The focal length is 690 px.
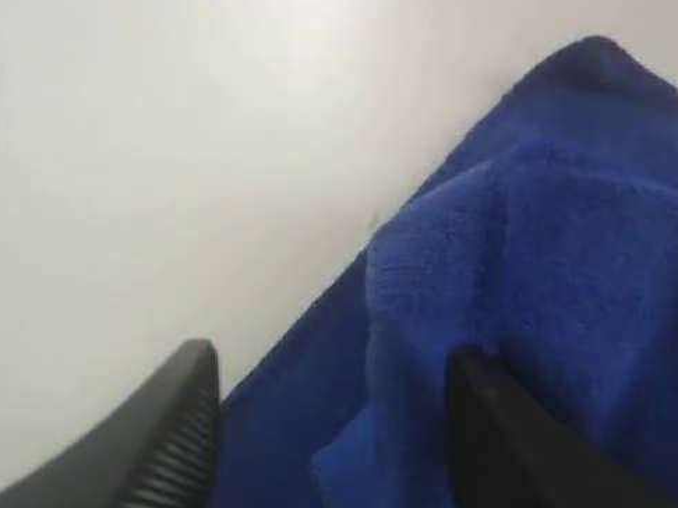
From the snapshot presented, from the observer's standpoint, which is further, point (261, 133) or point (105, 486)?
point (261, 133)

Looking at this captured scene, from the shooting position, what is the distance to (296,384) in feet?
0.589

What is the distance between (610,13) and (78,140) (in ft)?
0.612

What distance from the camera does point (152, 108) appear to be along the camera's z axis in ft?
0.760

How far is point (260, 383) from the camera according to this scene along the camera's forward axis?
0.180 m

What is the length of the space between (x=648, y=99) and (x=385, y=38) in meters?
0.088

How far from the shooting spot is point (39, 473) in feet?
0.254

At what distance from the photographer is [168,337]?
20.0 cm

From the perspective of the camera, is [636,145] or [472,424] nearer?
[472,424]

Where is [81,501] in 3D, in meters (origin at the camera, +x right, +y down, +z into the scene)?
(-0.026, 0.025, 0.071)

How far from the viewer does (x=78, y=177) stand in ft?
0.723

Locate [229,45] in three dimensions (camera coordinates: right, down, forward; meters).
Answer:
(-0.039, -0.074, 0.241)

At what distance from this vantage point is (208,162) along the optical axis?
222 mm

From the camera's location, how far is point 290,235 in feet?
0.692

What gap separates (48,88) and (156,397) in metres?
0.172

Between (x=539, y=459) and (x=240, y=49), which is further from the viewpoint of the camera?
(x=240, y=49)

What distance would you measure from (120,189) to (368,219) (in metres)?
0.081
